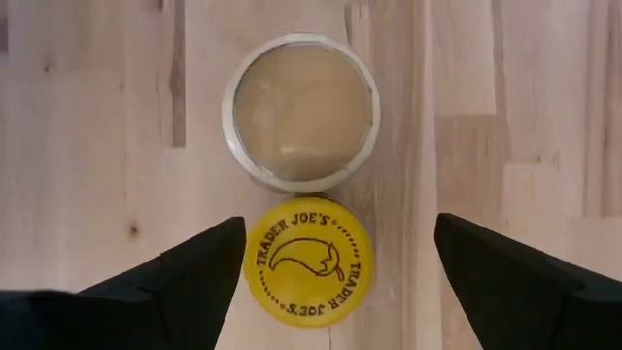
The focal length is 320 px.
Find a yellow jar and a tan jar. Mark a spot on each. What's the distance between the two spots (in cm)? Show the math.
Yellow jar: at (308, 260), depth ≈ 11.2 cm
Tan jar: at (302, 109), depth ≈ 11.5 cm
Gap in the image plane ≈ 5.4 cm
Depth gap = 11.5 − 11.2 = 0.3 cm
Total distance = √(gap in the image plane² + depth gap²) = √(5.4² + 0.3²) = 5.4 cm
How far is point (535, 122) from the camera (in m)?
0.221
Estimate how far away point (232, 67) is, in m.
0.226
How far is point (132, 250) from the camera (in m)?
0.224
